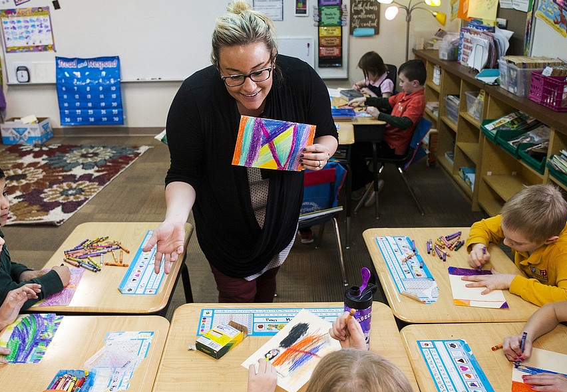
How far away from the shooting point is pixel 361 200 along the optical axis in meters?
3.94

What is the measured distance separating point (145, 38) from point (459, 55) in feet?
10.5

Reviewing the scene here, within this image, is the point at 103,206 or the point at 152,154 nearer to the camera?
the point at 103,206

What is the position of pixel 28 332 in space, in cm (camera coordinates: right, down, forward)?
(-74, 40, 151)

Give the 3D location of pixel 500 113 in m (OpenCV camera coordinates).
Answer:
(1.45, -0.56, 3.57)

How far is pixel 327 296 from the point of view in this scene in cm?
287

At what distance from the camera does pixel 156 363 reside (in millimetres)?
1387

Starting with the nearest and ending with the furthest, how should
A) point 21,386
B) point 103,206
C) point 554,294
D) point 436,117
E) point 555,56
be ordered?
point 21,386
point 554,294
point 555,56
point 103,206
point 436,117

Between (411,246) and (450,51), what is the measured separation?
3.05 m

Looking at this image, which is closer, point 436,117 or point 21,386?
point 21,386

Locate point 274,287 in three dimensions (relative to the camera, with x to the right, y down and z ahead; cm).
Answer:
(-4, 35, 203)

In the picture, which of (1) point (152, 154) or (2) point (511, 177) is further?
(1) point (152, 154)

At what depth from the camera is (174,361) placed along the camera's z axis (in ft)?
4.57

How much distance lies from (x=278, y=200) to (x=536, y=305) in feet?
2.80

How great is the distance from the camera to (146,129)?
591 cm

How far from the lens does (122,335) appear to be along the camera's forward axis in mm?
1491

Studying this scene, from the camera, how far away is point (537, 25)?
3479mm

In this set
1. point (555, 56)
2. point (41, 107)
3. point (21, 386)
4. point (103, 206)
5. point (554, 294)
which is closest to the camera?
point (21, 386)

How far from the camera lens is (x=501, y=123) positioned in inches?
134

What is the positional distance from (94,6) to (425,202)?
395 cm

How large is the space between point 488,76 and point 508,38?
1.40ft

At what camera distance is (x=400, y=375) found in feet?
3.11

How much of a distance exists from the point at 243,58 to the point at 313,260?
2038mm
